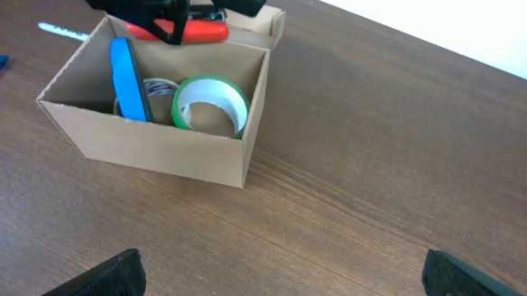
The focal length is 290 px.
Measured left/right from the fingertips, the box at (147, 145) sits 14.4cm left.
The Euclidean distance from the gripper fingertips to the green tape roll at (209, 89) is 30.3cm.
Looking down the gripper's axis, the fingertips are behind the box at (147, 145) by 20.5cm.
